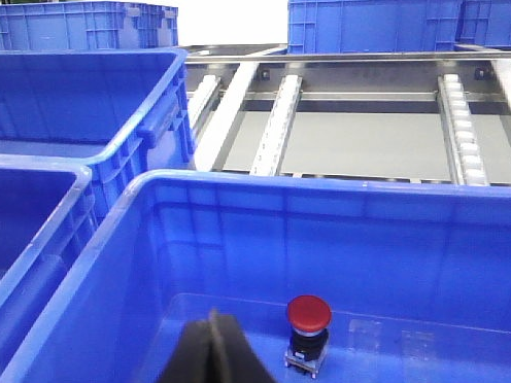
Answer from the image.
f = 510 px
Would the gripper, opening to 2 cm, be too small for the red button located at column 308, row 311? yep
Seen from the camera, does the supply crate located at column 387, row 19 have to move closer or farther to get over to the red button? closer
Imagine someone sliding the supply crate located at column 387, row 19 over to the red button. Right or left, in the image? left
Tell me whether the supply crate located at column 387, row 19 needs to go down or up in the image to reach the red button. down
